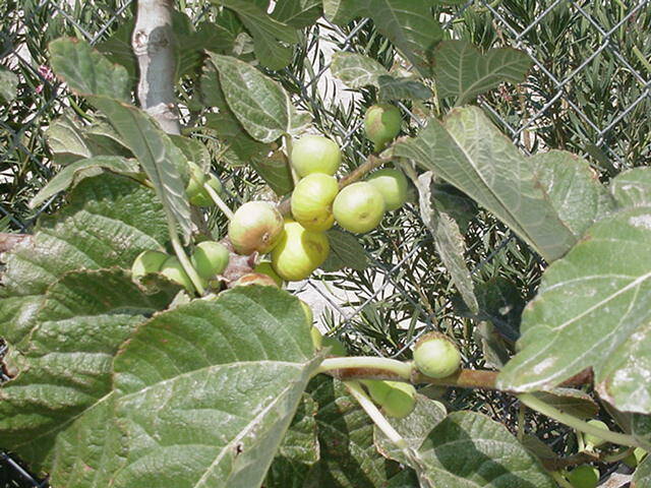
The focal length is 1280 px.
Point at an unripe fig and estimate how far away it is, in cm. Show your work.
Position in the image: (299, 252)
Edges: (280, 276), (314, 232)
Apparent span = √((314 - 280)² + (276 - 232)²) = 56 px
Real span ≈ 3.2 cm
Depth = focal length × real span / apparent span = 1280 × 3.2 / 56 = 73.1 cm
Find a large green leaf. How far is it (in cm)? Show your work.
Position in the image: (492, 176)
Edges: (429, 123), (574, 243)
Apparent span = √((574 - 429)² + (243 - 123)²) = 188 px
Real span ≈ 9.0 cm
Depth = focal length × real span / apparent span = 1280 × 9.0 / 188 = 61.3 cm
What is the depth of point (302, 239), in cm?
72.7
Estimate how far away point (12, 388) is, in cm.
69.4
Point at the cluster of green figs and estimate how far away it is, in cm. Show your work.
Position in the image: (305, 216)
Edges: (136, 277), (399, 130)
Apparent span = √((399 - 136)² + (277 - 130)²) = 301 px
Real span ≈ 16.7 cm
Depth = focal length × real span / apparent span = 1280 × 16.7 / 301 = 71.0 cm
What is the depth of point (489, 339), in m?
0.816
